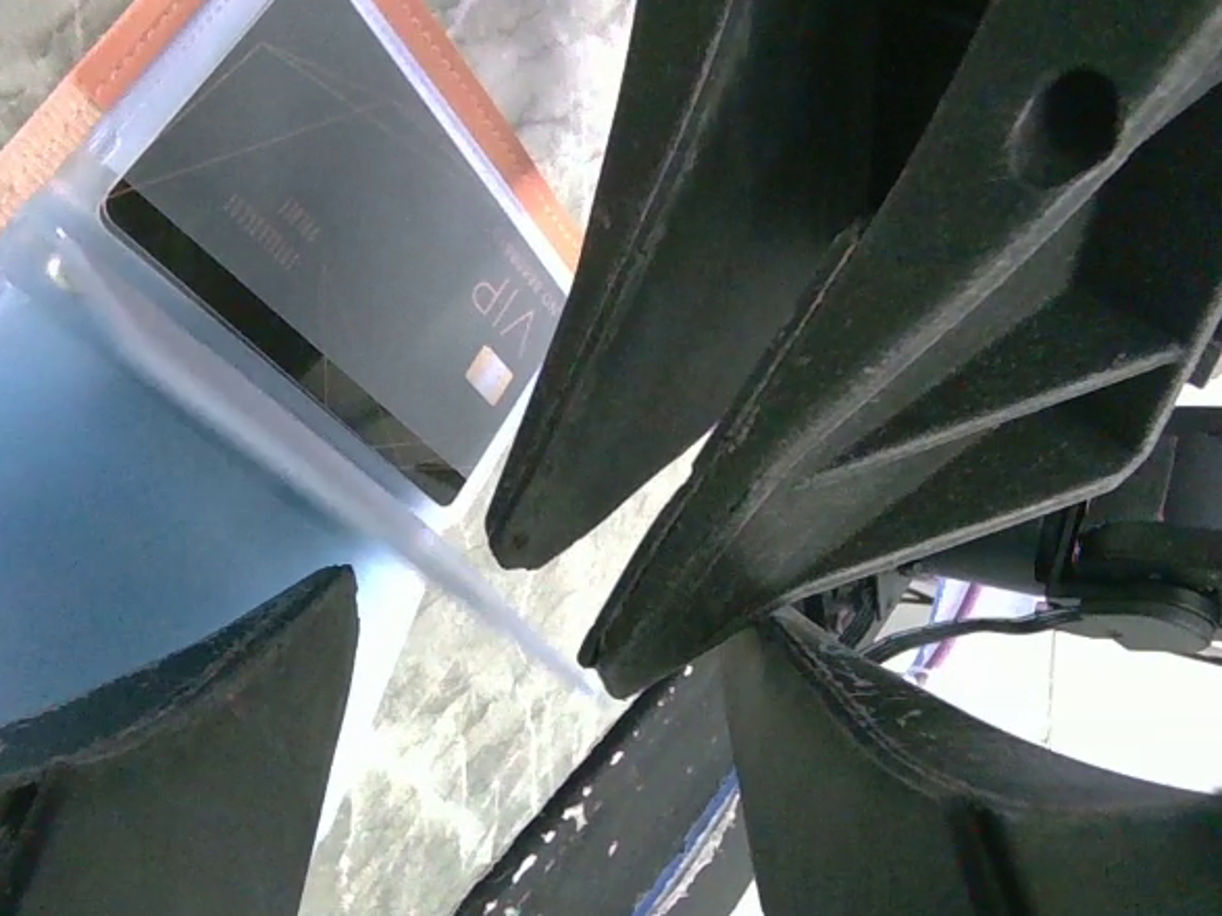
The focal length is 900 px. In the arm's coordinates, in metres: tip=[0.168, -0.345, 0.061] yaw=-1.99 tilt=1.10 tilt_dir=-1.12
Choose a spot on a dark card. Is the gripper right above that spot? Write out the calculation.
Dark card: pixel (304, 202)
Spot straight below the gripper: (385, 556)
Error right in the picture ≈ -0.019 m
Error up in the picture ≈ 0.063 m
Picture right, in the arm's axes = (cos(yaw), sin(yaw)) = (cos(-1.99), sin(-1.99)) = (-0.407, -0.913)
Picture up, in the arm's axes = (-sin(yaw), cos(yaw)) = (0.913, -0.407)
Move = error right × picture right + error up × picture up = -0.019 × (-0.407, -0.913) + 0.063 × (0.913, -0.407) = (0.065, -0.008) m
Goal = tip + move = (0.168, -0.345) + (0.065, -0.008) = (0.233, -0.353) m
Distance to move = √(0.065² + (-0.008)²) = 0.065 m
Lined up (within 0.02 m)? 0.065 ≥ 0.02, so no
